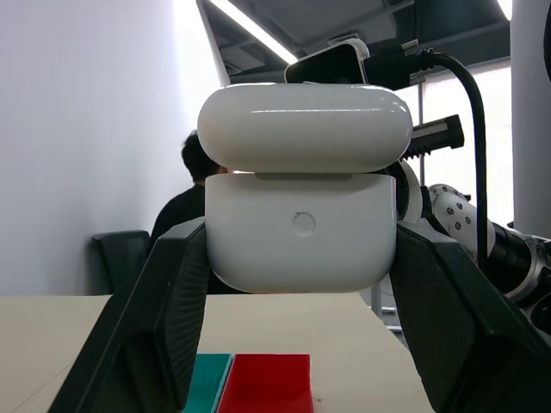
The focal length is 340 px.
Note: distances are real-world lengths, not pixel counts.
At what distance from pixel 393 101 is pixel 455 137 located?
11.8 centimetres

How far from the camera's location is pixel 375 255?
0.09 m

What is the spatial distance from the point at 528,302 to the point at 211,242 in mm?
323

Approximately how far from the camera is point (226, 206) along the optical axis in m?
0.09

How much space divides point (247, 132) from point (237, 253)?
0.098 ft

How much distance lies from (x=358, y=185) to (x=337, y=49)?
0.13 metres

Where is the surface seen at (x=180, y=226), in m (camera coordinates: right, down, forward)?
(-0.025, 0.005, 0.090)

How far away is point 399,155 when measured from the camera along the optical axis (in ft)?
0.26

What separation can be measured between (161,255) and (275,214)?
29 millimetres

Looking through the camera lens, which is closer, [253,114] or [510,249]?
[253,114]

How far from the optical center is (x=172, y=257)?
0.07 meters

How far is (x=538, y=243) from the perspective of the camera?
300mm

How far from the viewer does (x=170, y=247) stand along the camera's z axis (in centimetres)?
7.5

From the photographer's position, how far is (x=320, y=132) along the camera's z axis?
75mm

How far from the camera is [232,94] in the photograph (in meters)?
0.08

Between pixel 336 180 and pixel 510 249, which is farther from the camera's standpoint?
pixel 510 249

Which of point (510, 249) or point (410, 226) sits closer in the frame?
point (410, 226)

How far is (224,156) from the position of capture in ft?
0.26

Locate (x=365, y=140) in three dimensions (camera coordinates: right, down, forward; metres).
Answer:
(0.020, -0.015, 0.076)

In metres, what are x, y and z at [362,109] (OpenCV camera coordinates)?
(0.019, -0.022, 0.075)
